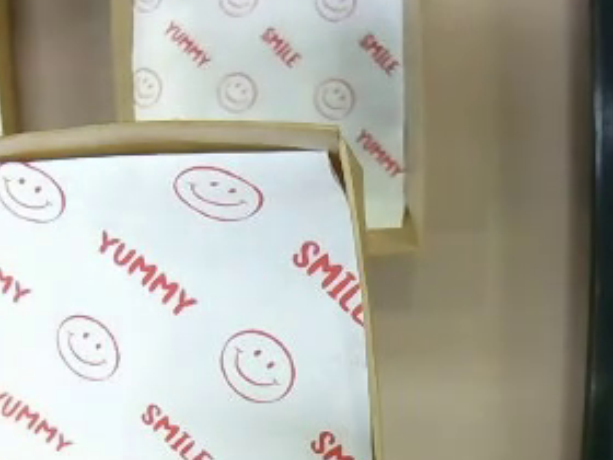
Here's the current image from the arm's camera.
Q1. Check which of point (484, 288) and point (71, 369) is farther from the camera. Tell me briefly.
A1. That's point (484, 288).

Q2. How big is the depth gap between point (53, 3) and point (58, 200)? Tell me briefly.
A2. It's 0.222 meters deeper.

Q3. Depth estimate for point (498, 44), please. Tell me briefly.
A3. Point (498, 44) sits about 0.335 meters away.

Q4. Point (484, 288) from point (498, 44), distance? Tell me briefly.
A4. Around 0.111 meters.

Q5. When you look at this photo, can you tell me which of the two, point (276, 136) or point (211, 88), is positioned farther away from the camera that took it? Tell me briefly.
A5. Point (211, 88) is deeper.

Q6. Straight-line distance, point (53, 3) to point (71, 369)? Tell me briefly.
A6. Around 0.266 meters.

Q7. Judging from the image, how far is point (276, 136) from point (58, 200)? Tell me briefly.
A7. Straight line: 0.046 meters.

